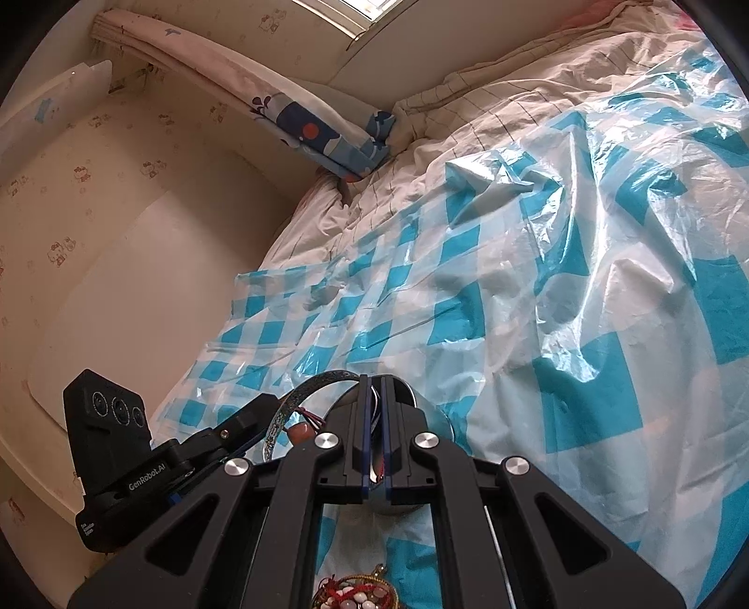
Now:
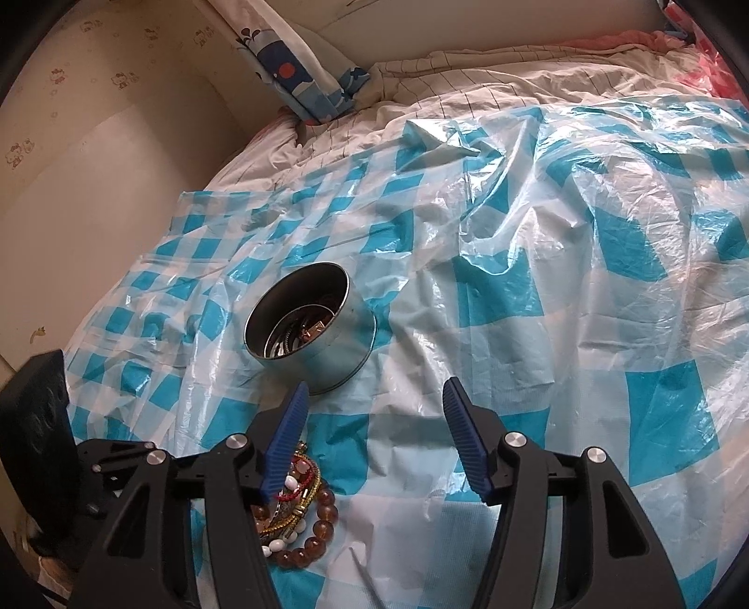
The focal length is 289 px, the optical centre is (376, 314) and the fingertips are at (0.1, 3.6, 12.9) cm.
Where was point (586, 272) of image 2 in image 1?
[695, 371]
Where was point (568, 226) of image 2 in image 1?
[663, 290]
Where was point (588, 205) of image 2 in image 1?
[683, 257]
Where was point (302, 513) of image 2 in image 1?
out of view
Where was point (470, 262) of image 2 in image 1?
[555, 366]
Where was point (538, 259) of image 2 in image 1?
[633, 343]
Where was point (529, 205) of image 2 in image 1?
[610, 258]
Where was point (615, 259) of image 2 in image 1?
[723, 338]
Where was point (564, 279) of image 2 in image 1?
[667, 372]
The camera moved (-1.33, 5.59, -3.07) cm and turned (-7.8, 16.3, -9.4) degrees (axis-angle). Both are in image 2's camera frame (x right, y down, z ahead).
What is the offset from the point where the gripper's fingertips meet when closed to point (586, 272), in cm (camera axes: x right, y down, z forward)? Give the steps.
Same point in image 1: (695, 371)
Lens distortion: too large to triangulate
Depth ≈ 13.1 cm
Right of the camera ≈ 11.9 cm
Down from the camera ≈ -2.4 cm
Offset = (right, down, depth) − fingertips = (11.9, -2.4, 13.1) − (0.1, 3.6, 12.9) = (11.8, -6.0, 0.2) cm
Would closing now pinch that exact spot? no
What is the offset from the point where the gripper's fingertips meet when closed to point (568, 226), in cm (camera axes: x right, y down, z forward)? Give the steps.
Same point in image 1: (663, 290)
Lens distortion: too large to triangulate
Depth ≈ 16.3 cm
Right of the camera ≈ 13.5 cm
Down from the camera ≈ -6.2 cm
Offset = (right, down, depth) − fingertips = (13.5, -6.2, 16.3) − (0.1, 3.6, 12.9) = (13.4, -9.8, 3.4) cm
Would closing now pinch that exact spot? no
